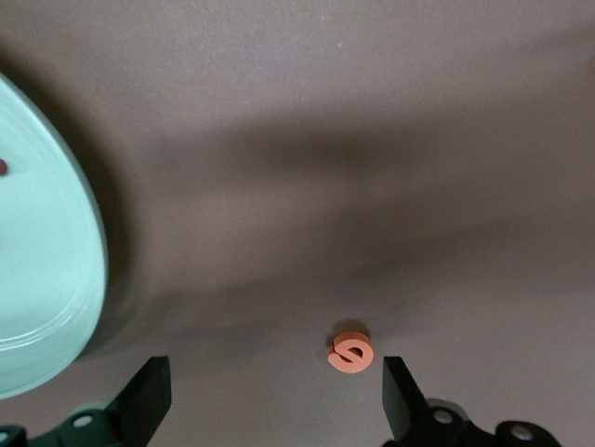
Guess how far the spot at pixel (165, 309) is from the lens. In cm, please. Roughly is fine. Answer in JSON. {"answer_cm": 20}
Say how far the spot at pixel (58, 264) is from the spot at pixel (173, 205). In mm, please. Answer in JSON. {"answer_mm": 66}
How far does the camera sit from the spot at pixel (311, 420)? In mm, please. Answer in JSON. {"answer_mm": 238}
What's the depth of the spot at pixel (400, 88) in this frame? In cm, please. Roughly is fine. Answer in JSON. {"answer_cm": 16}
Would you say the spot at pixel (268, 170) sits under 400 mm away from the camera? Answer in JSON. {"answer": true}
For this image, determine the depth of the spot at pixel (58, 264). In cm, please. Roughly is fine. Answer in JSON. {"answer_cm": 18}
